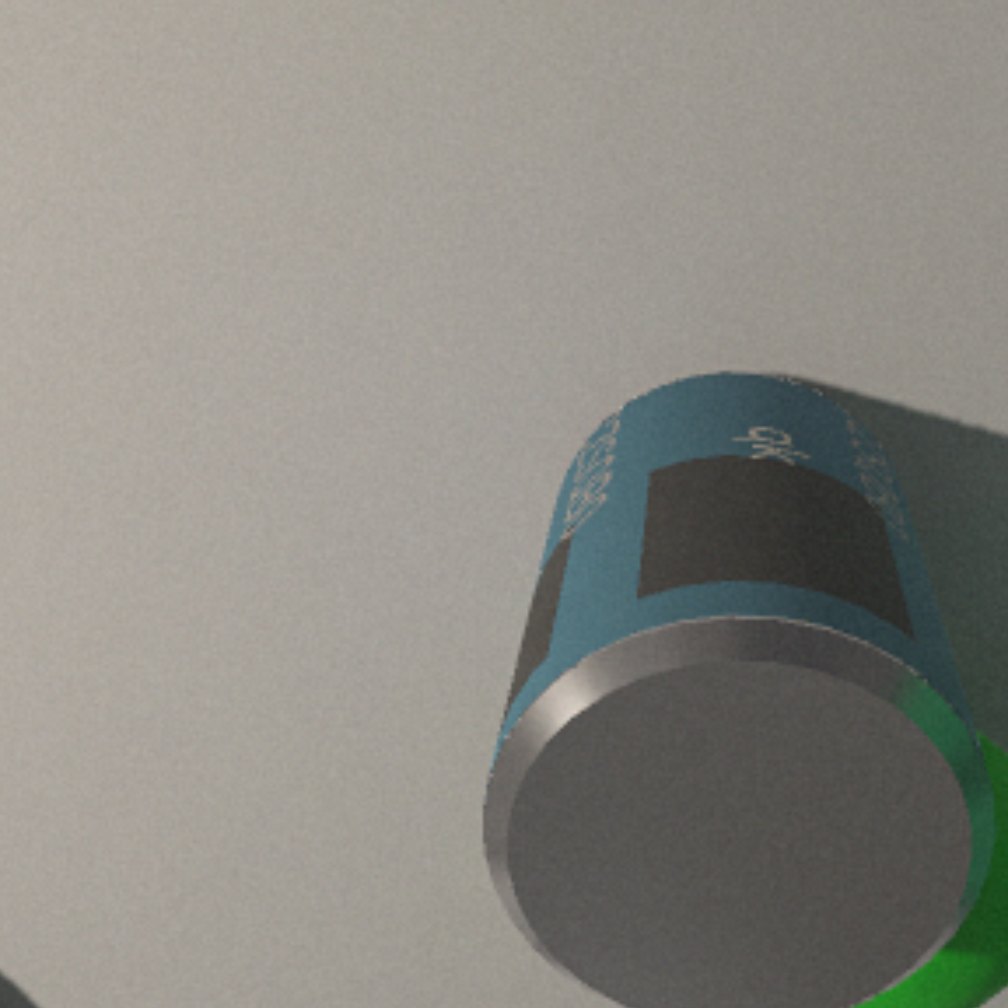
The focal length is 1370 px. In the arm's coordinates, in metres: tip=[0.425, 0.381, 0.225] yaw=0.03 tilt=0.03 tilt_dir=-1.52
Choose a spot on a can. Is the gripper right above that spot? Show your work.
Can: at (736, 719)
Going straight down, the gripper lands at: (620, 323)
Gap right in the picture ≈ 0.021 m
Gap up in the picture ≈ -0.021 m
Picture right, in the arm's axes = (cos(yaw), sin(yaw)) = (cos(0.03), sin(0.03)) = (1.000, 0.030)
Picture up, in the arm's axes = (-sin(yaw), cos(yaw)) = (-0.030, 1.000)
Move = gap right * picture right + gap up * picture up = 0.021 * (1.000, 0.030) + (-0.021) * (-0.030, 1.000) = (0.022, -0.020) m
Target = tip + move = (0.425, 0.381) + (0.022, -0.020) = (0.447, 0.361) m
Length of the move = sqrt(0.022^2 + (-0.020)^2) = 0.030 m
Lined up (within 0.02 m)? 0.030 >= 0.02, so no
